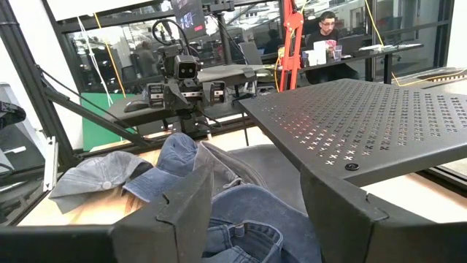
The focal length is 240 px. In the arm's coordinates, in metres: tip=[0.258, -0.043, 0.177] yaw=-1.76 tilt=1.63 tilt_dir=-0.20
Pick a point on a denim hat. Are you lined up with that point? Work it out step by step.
Denim hat: pixel (244, 218)
Where the gripper would land, going straight down: (273, 246)
Offset right in the image ≈ -0.029 m
Offset up in the image ≈ 0.174 m
Image right, in the arm's axes = (cos(yaw), sin(yaw)) = (cos(-1.76), sin(-1.76)) = (-0.188, -0.982)
Image up, in the arm's axes = (-sin(yaw), cos(yaw)) = (0.982, -0.188)
Move = offset right · image right + offset up · image up = -0.029 · (-0.188, -0.982) + 0.174 · (0.982, -0.188) = (0.176, -0.004) m
New position = tip + move = (0.258, -0.043) + (0.176, -0.004) = (0.434, -0.047) m
Distance to move = √(0.176² + (-0.004)²) = 0.176 m
Lined up (within 0.02 m)? 0.176 ≥ 0.02, so no
